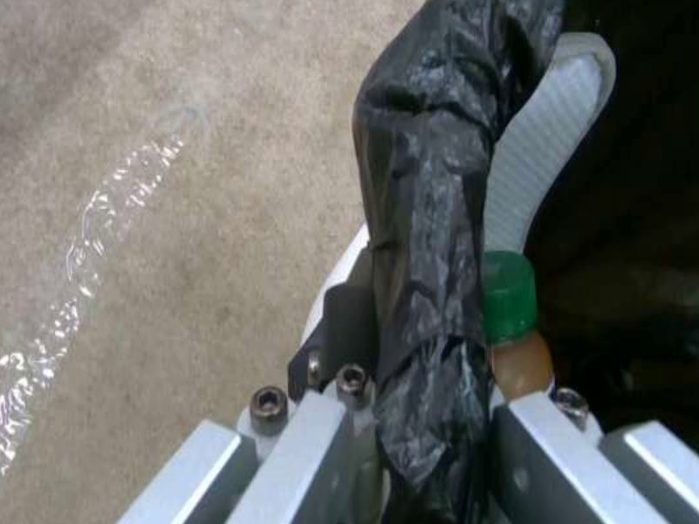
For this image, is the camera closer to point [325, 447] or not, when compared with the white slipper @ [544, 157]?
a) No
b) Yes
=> b)
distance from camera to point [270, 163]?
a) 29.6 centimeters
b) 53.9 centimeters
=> b)
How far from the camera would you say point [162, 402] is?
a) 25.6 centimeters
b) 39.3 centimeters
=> b)
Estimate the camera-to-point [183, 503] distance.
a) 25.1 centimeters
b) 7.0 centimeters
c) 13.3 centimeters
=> b)
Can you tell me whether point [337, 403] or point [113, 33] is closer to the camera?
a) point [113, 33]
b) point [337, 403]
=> b)
